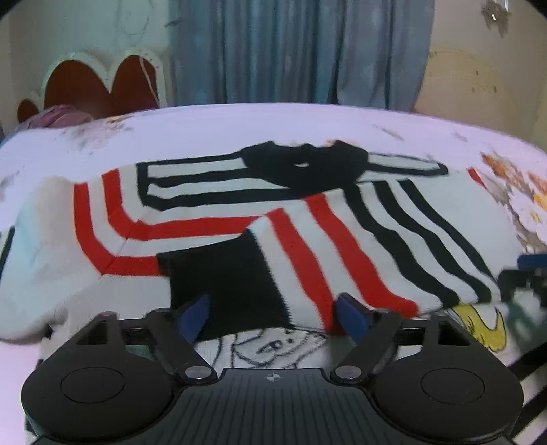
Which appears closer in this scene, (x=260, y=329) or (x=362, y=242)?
(x=260, y=329)

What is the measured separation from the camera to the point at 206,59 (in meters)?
1.12

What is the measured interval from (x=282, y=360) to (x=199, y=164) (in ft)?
0.71

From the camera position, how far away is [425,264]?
6.59 inches

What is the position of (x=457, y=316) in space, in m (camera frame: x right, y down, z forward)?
(0.123, 0.054, 0.133)

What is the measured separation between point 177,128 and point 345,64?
47.44 inches

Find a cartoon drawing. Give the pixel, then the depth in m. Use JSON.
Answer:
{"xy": [274, 346], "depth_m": 0.131}

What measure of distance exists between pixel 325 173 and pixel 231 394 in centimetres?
24.1

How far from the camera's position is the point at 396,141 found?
356 millimetres

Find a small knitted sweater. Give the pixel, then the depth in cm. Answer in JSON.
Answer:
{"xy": [274, 219], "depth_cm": 19.0}

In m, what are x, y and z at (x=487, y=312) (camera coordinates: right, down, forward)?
(0.157, 0.055, 0.132)

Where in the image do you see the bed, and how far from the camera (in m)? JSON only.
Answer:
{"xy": [239, 123], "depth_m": 0.370}

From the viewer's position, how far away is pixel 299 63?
46.38 inches

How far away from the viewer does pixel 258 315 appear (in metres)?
0.14

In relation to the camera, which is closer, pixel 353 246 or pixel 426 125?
pixel 353 246

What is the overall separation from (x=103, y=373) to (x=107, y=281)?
0.395 feet

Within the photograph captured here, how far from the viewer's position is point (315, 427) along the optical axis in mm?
42

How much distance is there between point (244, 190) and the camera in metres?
0.23

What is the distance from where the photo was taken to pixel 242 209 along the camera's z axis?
0.22 metres

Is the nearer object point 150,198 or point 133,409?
point 133,409
